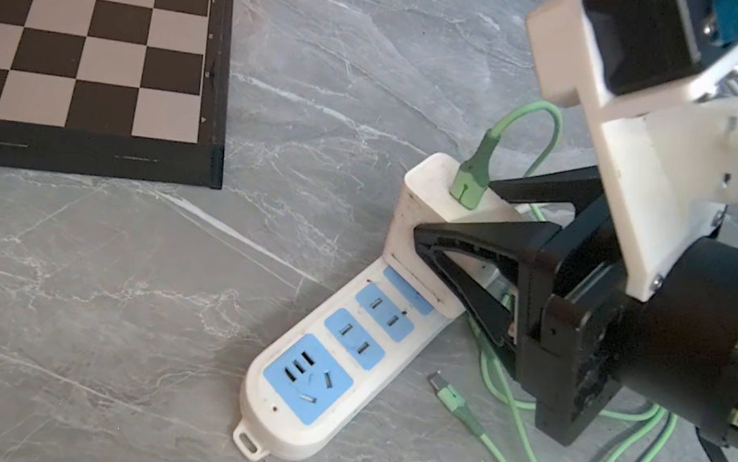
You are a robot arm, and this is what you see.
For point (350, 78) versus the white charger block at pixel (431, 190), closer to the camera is the white charger block at pixel (431, 190).
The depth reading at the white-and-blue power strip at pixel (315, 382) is twenty-six centimetres.
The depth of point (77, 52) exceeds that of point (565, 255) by fourteen centimetres.
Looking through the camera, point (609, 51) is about seventeen centimetres away.
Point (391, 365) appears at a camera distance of twenty-eight centimetres.
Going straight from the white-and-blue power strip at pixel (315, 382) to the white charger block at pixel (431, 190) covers ten centimetres.
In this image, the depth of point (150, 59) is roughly thirty-four centimetres.
